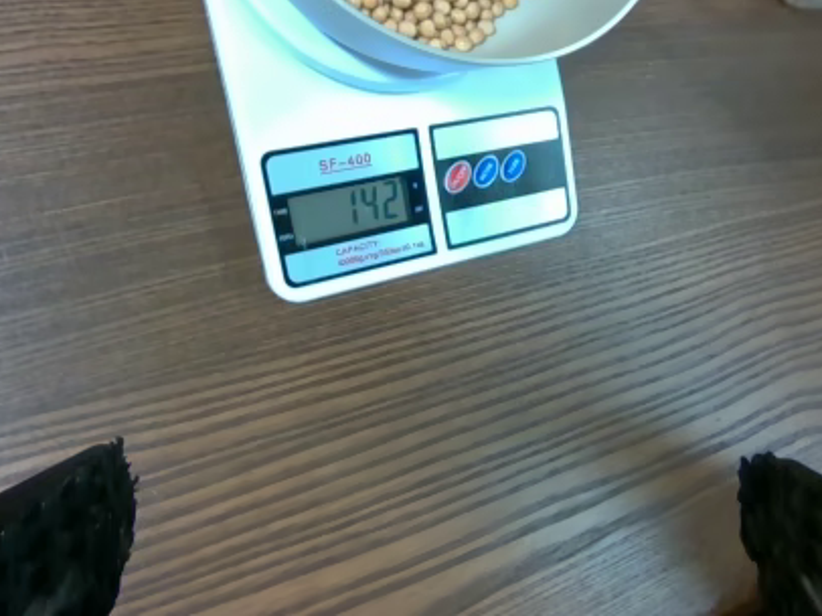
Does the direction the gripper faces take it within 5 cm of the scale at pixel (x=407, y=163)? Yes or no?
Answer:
Yes
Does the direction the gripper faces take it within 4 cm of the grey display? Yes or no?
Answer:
No
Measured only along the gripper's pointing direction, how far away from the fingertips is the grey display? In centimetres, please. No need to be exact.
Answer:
18 cm
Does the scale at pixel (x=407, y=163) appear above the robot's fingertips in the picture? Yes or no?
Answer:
Yes
